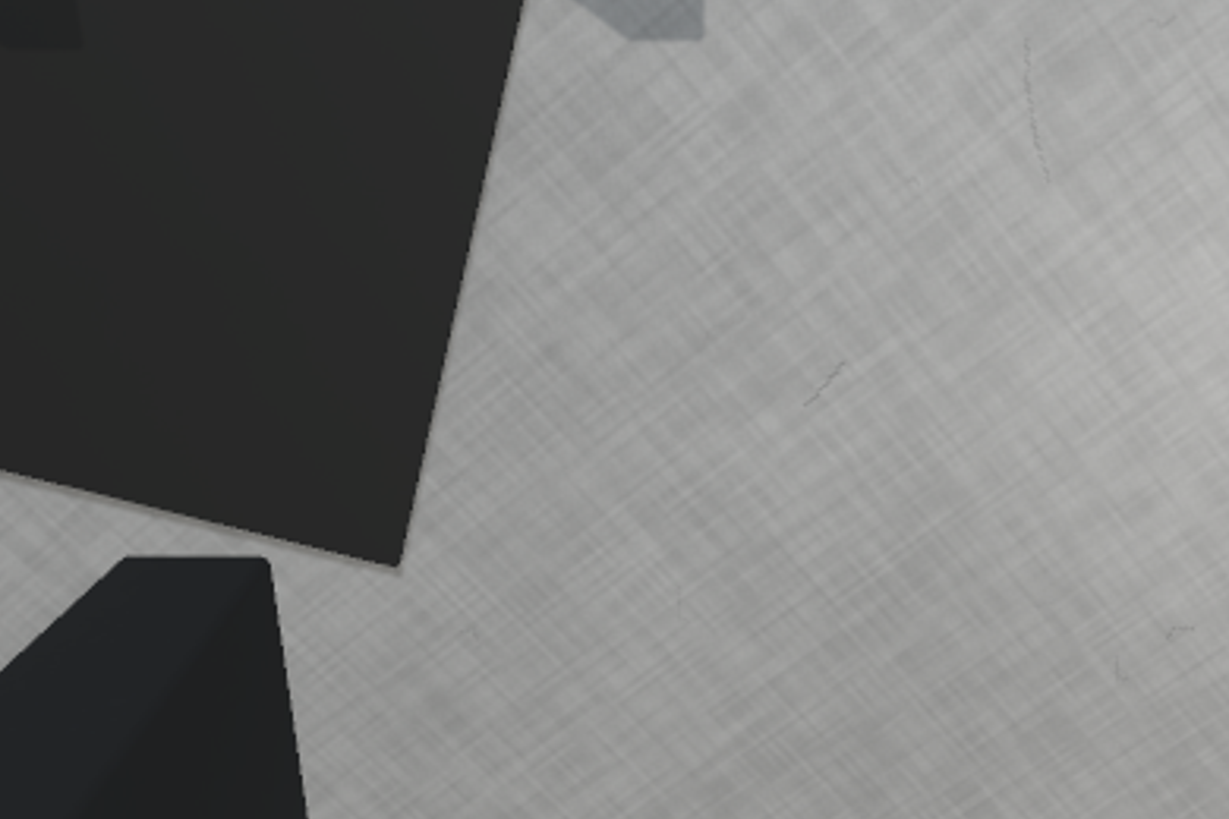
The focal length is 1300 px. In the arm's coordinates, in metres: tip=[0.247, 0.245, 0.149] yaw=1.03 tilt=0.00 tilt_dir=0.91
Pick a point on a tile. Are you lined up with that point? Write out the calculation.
Tile: pixel (219, 196)
Going straight down, the gripper lands at: (779, 248)
Offset right in the image ~ -0.082 m
Offset up in the image ~ 0.009 m
Image right, in the arm's axes = (cos(yaw), sin(yaw)) = (cos(1.03), sin(1.03)) = (0.515, 0.857)
Image up, in the arm's axes = (-sin(yaw), cos(yaw)) = (-0.857, 0.515)
Move = offset right * image right + offset up * image up = -0.082 * (0.515, 0.857) + 0.009 * (-0.857, 0.515) = (-0.050, -0.066) m
New position = tip + move = (0.247, 0.245) + (-0.050, -0.066) = (0.197, 0.179) m
Distance to move = sqrt((-0.050)**2 + (-0.066)**2) = 0.083 m
Lined up (within 0.02 m)? 0.083 >= 0.02, so no
